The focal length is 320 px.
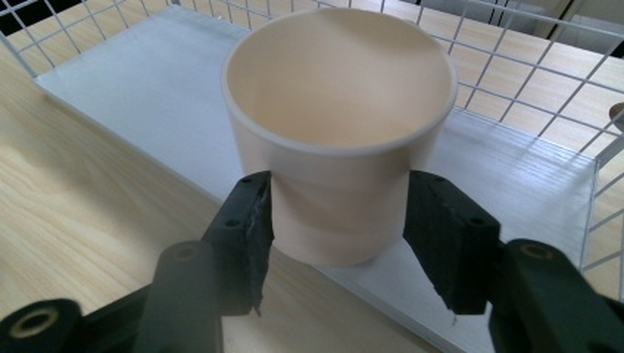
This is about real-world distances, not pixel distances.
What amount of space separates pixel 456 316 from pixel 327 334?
0.202ft

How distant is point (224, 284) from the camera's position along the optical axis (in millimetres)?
75

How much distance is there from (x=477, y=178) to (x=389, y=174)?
12.4 cm

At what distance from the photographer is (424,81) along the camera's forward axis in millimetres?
140

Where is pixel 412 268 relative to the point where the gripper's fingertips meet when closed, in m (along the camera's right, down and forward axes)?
(0.042, 0.038, 0.048)

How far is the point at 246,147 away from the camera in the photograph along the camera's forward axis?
0.349 ft

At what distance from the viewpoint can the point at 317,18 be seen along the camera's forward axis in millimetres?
157

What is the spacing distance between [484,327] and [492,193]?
0.077 m

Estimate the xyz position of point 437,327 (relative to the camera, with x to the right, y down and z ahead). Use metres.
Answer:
(0.058, 0.068, 0.144)

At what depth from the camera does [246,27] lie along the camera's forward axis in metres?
0.319

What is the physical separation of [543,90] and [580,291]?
0.262 meters

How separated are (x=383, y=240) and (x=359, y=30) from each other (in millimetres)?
103

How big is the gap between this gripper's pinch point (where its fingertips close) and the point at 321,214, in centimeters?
0.8

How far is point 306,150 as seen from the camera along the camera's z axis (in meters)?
0.086

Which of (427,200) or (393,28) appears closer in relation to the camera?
(427,200)

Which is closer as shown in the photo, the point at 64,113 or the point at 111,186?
the point at 111,186

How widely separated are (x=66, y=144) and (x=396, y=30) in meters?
0.238

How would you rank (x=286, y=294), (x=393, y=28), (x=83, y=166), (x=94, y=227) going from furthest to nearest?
(x=83, y=166), (x=94, y=227), (x=286, y=294), (x=393, y=28)

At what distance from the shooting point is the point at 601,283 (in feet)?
0.557

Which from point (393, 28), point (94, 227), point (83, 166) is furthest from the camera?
point (83, 166)

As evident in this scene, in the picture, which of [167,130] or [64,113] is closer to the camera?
[167,130]

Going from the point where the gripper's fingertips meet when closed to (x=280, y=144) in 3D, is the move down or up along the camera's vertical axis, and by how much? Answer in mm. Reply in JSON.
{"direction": "up", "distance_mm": 17}

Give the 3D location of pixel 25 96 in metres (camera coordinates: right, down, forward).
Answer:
(-0.236, -0.067, 0.263)

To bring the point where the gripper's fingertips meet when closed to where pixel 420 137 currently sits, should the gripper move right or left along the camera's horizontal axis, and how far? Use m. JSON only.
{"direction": "right", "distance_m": 0.022}

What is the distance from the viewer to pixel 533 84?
0.859 feet

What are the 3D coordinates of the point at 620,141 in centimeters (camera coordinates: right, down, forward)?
(18.2, -2.1, 18.7)

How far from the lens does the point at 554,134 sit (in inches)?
8.74
